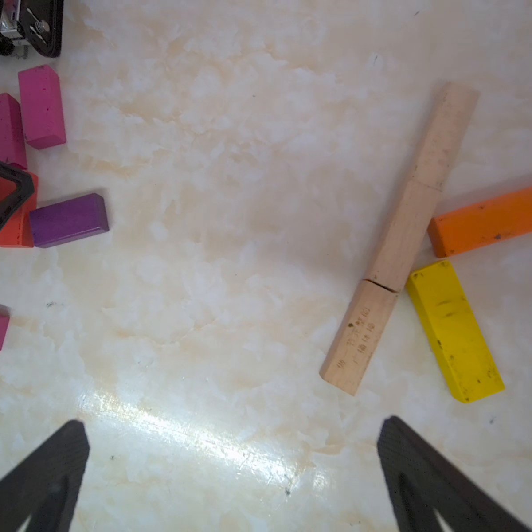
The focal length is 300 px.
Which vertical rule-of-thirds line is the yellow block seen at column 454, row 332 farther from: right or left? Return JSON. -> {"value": "left"}
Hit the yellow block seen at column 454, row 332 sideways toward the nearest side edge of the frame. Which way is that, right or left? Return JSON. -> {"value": "right"}
